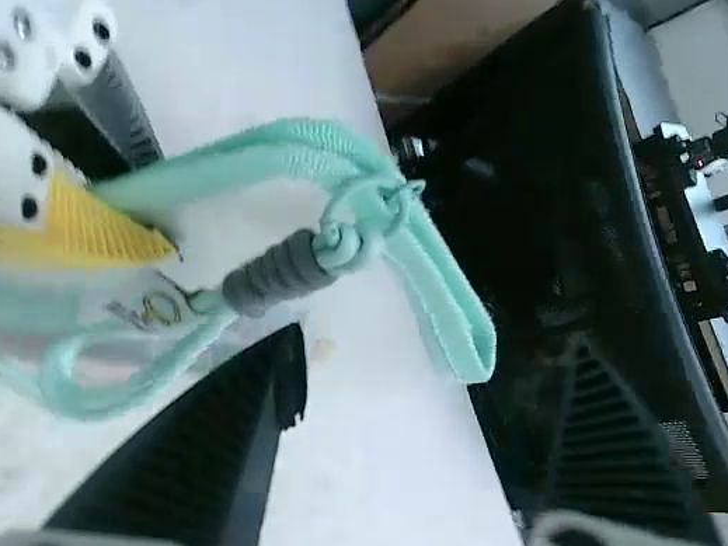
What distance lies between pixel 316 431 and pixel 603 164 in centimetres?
35.3

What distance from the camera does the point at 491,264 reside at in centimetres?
71.7

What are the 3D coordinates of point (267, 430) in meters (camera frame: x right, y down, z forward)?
(-0.017, 0.028, 0.113)

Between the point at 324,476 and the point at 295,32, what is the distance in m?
0.341

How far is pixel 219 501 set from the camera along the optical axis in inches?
3.55

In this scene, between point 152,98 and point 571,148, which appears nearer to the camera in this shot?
point 152,98

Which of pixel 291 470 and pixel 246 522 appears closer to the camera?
pixel 246 522

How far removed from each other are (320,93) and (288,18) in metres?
0.064

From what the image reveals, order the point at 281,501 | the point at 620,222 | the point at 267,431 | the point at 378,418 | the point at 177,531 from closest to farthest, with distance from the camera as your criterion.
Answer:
the point at 177,531 < the point at 267,431 < the point at 281,501 < the point at 378,418 < the point at 620,222

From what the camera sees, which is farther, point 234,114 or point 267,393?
point 234,114

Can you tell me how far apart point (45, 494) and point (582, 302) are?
0.490m

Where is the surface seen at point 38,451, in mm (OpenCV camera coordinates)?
(-146, 80, 287)

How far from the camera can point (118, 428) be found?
1.037 feet

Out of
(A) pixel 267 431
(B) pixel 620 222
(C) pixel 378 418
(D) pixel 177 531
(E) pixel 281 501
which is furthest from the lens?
(B) pixel 620 222

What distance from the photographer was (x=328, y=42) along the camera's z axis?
0.541 meters

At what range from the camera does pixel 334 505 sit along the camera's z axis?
15.77 inches

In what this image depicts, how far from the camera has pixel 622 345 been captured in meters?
0.584

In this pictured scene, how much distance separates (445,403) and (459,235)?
30.4 cm

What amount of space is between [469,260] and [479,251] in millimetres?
23

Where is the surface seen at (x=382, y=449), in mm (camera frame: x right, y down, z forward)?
(13, 125, 447)

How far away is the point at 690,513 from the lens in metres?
0.093

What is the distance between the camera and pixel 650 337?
554 millimetres

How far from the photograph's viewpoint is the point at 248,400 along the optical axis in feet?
0.373
